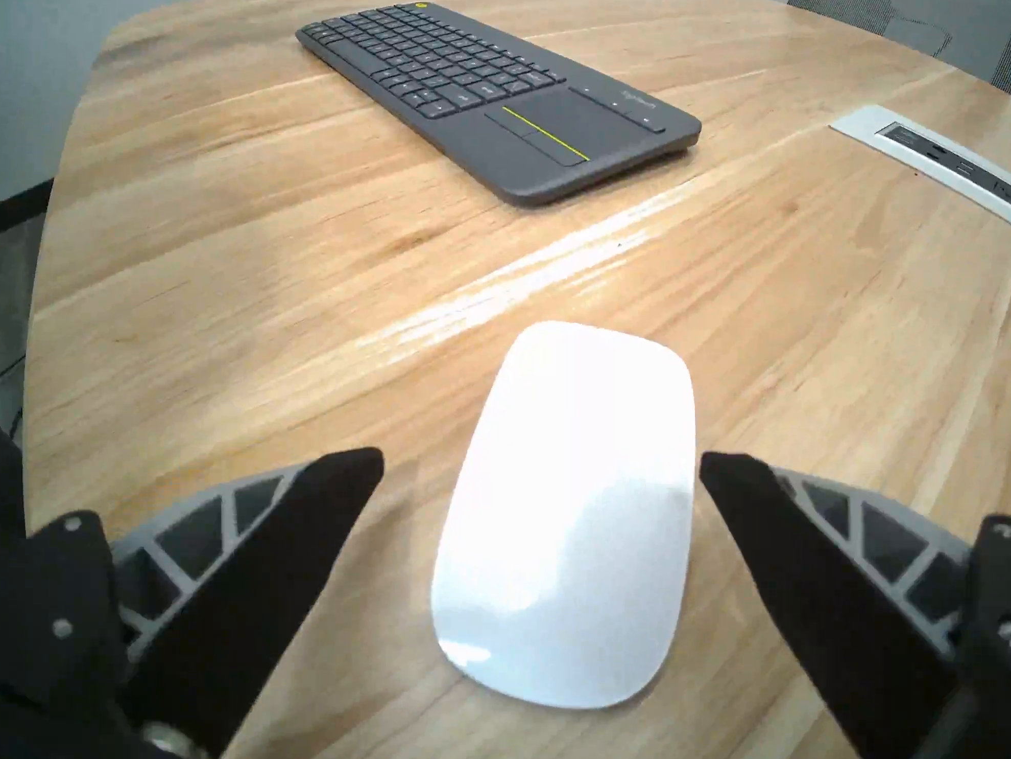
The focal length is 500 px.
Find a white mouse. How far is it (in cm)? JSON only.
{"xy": [563, 544], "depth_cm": 11.9}
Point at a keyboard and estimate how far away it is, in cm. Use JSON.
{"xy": [531, 122], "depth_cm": 27.5}
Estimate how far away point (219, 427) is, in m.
0.141
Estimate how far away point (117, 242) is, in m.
0.200
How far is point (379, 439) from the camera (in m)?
0.144
